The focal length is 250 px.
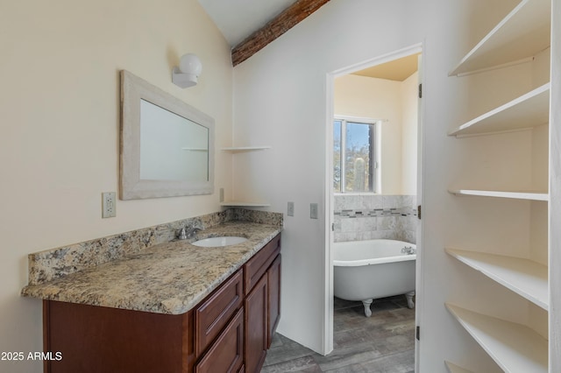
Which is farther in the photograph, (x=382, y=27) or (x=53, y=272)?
(x=382, y=27)

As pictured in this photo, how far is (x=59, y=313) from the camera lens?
871mm

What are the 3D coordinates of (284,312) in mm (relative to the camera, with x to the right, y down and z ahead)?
(34, 1089, 2121)

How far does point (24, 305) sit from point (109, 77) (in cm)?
95

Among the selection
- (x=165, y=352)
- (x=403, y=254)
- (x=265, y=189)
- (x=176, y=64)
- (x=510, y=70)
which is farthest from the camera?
(x=403, y=254)

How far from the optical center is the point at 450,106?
4.54ft

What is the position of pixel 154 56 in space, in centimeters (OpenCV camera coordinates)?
(-71, -74, 139)

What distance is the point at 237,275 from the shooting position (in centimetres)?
121

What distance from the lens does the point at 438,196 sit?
4.71 feet

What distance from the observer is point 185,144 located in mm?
1693

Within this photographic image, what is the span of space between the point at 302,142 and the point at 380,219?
6.24ft

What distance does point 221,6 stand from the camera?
74.5 inches

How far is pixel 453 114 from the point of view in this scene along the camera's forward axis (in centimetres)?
138

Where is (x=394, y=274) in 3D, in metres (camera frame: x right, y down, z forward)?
(1.14, 0.89, 2.46)

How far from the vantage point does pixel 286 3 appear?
1.97m

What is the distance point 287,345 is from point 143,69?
2198 millimetres

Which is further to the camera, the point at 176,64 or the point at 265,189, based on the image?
the point at 265,189

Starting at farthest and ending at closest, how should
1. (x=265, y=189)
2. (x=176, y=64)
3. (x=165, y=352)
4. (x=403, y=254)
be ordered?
(x=403, y=254) → (x=265, y=189) → (x=176, y=64) → (x=165, y=352)

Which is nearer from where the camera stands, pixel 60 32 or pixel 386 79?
pixel 60 32

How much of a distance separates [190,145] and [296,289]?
1.43 meters

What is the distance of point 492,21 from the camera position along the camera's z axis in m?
1.24

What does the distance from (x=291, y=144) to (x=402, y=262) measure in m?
1.64

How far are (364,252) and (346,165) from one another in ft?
3.81
